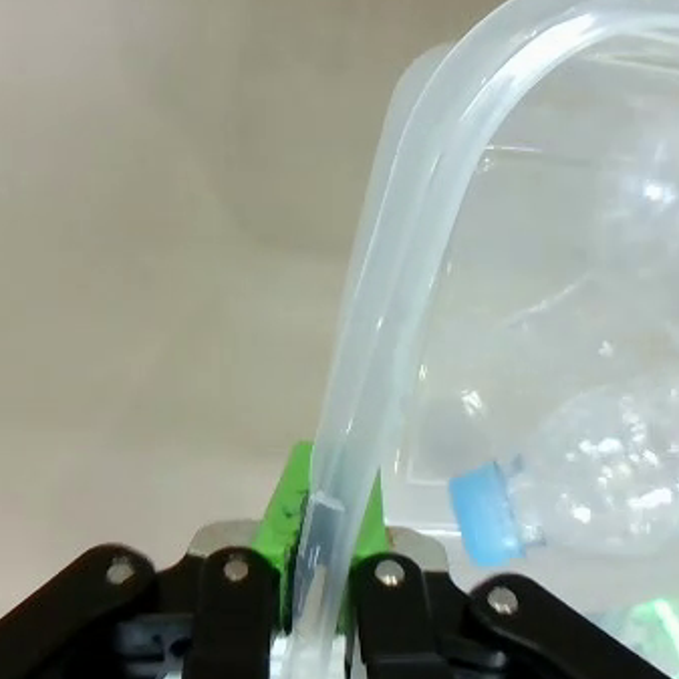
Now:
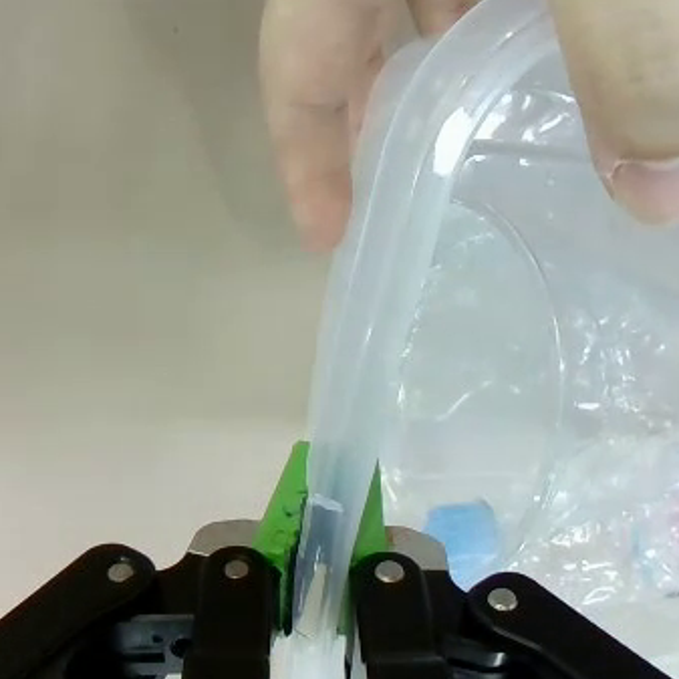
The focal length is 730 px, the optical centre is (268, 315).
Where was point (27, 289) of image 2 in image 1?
[0, 6]
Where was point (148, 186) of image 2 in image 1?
out of view
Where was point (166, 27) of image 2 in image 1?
out of view
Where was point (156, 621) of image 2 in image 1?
on the gripper
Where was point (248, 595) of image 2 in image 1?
on the gripper
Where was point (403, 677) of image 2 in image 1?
on the gripper
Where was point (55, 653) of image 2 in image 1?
on the gripper
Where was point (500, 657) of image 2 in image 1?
on the gripper
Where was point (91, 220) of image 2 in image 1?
out of view
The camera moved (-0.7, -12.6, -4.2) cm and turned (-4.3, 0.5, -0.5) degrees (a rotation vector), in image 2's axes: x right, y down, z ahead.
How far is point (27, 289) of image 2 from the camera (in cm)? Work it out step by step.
Same point in image 1: (0, 6)
Lens distortion: too large to triangulate
Depth by eye ≈ 28.0 cm
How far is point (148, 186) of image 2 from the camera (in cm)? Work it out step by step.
Same point in image 1: out of view, so can't triangulate
Depth by eye ≈ 27.1 cm
